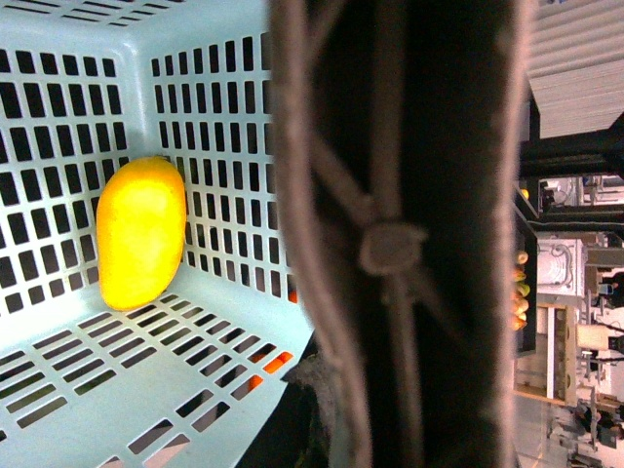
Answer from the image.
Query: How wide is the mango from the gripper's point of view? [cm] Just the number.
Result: 6.1
